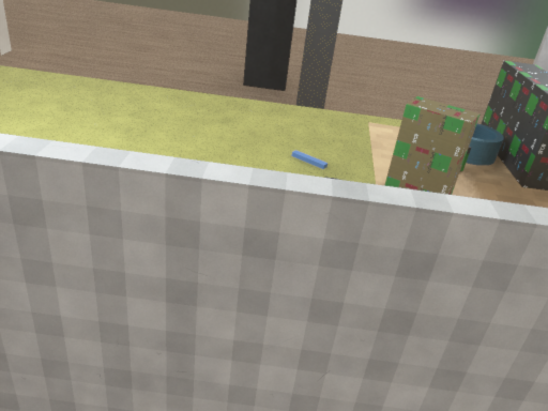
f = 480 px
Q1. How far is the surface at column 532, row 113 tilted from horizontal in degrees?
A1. 90

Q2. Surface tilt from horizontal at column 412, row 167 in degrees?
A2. 90

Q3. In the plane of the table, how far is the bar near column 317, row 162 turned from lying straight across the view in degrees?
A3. 36

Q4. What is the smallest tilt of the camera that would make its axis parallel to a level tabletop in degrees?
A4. 31

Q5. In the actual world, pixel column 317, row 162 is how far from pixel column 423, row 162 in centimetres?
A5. 18.1

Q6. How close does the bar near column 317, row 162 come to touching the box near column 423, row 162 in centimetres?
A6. 10.7

